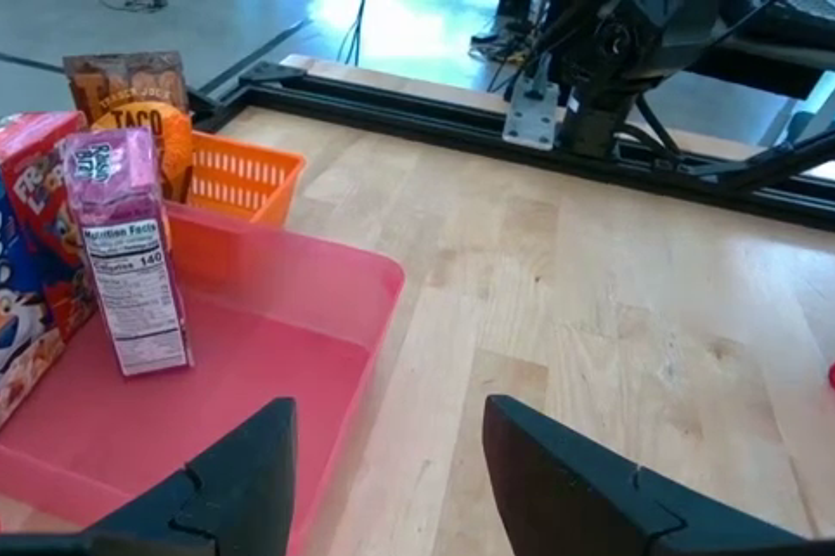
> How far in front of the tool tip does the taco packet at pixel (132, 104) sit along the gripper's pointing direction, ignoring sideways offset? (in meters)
0.323 meters from the fingertips.
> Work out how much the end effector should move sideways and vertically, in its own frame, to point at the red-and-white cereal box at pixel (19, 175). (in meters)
The gripper should go 0.167 meters left and 0.027 meters up.
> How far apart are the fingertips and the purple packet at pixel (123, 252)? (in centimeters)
Roughly 19.3 centimeters.
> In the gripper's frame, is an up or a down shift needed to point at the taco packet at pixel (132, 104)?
For pointing at the taco packet at pixel (132, 104), the required vertical shift in the gripper frame is up.
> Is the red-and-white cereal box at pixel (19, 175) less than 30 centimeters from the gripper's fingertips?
yes
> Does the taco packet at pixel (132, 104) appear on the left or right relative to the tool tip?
Left for the taco packet at pixel (132, 104).
